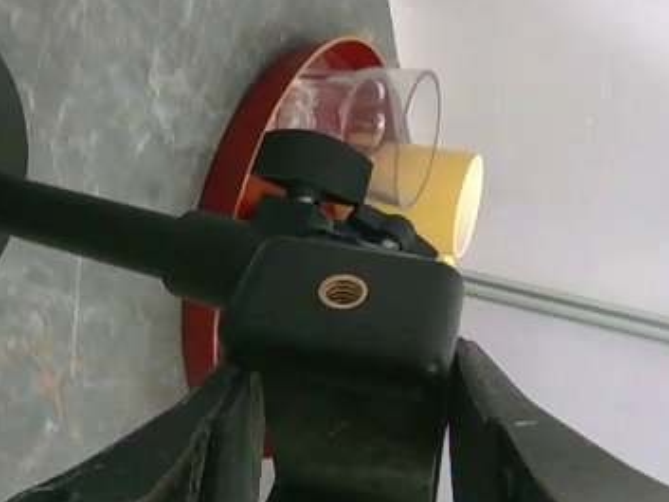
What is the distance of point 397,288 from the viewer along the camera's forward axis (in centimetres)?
12.6

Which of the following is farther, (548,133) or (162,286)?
(548,133)

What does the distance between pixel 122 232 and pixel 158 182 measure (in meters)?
0.19

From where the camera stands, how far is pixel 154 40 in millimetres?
343

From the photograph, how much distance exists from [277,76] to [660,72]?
36.7 cm

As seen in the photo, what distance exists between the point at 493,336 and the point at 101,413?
719mm

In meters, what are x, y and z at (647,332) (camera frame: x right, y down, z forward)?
(0.412, 0.107, 0.955)

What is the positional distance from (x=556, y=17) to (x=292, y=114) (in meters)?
0.29

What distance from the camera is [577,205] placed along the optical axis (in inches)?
32.29

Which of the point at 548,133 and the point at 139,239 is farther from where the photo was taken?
the point at 548,133

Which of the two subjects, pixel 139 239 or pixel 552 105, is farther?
pixel 552 105

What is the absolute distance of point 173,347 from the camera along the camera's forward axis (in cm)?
41.7

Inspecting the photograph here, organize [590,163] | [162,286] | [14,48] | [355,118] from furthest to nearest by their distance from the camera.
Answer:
[590,163] → [355,118] → [162,286] → [14,48]

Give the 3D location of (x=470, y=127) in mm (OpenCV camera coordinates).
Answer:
(142, -128, 769)

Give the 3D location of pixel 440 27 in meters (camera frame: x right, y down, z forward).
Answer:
(0.095, -0.199, 0.663)

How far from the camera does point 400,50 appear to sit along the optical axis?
705 millimetres

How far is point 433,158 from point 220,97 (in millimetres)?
199

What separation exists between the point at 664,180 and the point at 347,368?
70.6cm

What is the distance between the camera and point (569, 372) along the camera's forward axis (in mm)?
959

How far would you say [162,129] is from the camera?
0.36 m

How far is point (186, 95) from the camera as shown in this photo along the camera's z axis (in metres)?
0.38

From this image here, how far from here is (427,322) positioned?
12.1cm

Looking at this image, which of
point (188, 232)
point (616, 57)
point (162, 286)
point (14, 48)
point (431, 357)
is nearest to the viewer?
point (431, 357)
